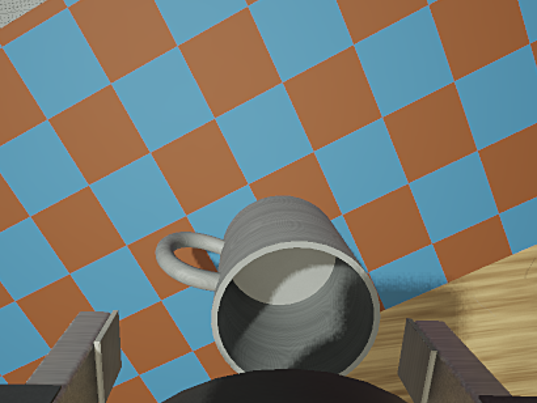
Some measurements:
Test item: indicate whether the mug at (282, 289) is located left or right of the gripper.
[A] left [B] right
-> [B] right
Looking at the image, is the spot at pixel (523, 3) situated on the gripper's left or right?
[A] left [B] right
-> [B] right
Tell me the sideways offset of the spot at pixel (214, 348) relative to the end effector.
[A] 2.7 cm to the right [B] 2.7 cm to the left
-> [B] 2.7 cm to the left
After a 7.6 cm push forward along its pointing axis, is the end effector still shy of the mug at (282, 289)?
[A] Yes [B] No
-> [A] Yes
